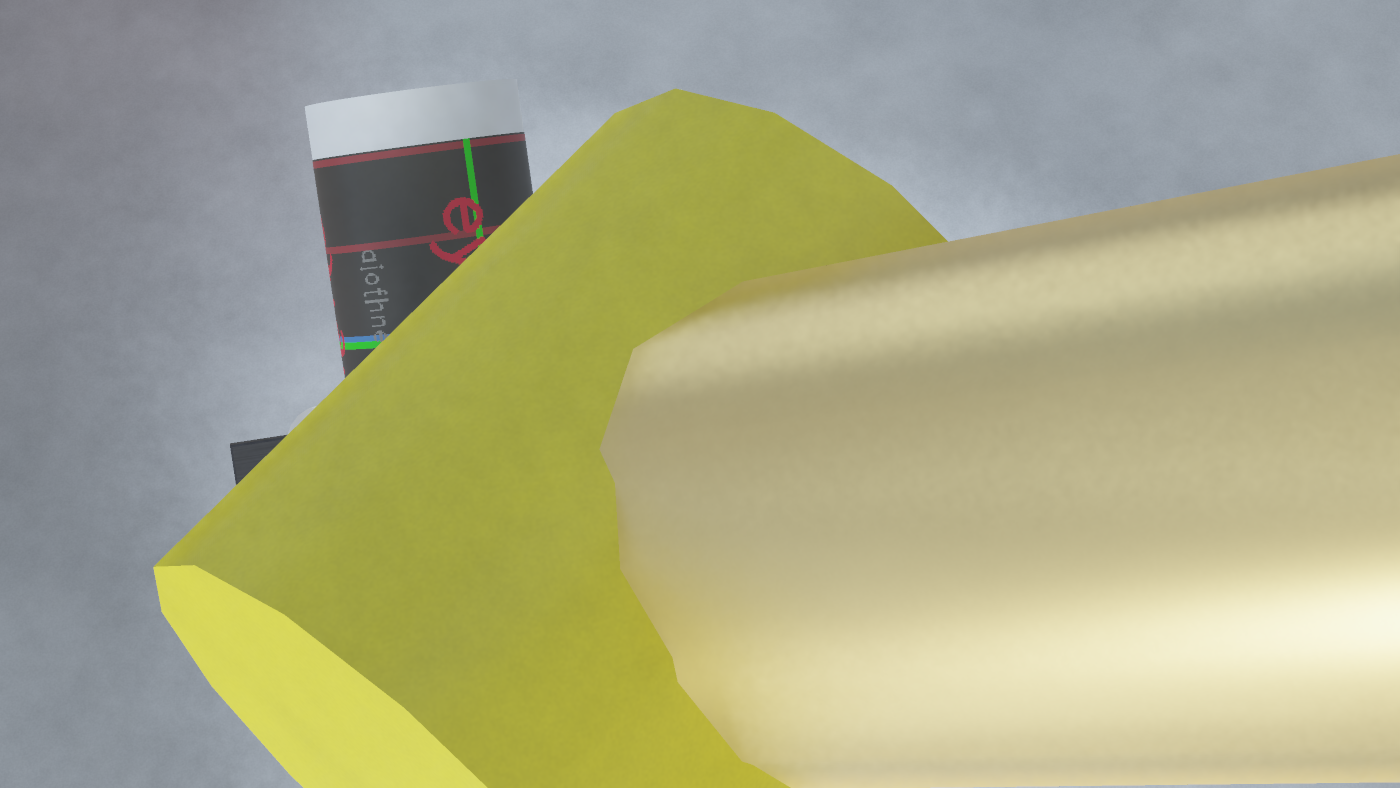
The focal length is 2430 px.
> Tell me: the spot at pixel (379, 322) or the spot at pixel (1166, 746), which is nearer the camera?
spot at pixel (1166, 746)
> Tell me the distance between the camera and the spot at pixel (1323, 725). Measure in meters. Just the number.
0.294
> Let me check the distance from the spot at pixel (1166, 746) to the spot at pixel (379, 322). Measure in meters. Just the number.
0.391
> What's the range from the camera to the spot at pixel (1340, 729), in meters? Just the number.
0.294
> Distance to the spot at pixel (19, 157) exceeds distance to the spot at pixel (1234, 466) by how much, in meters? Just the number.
0.738
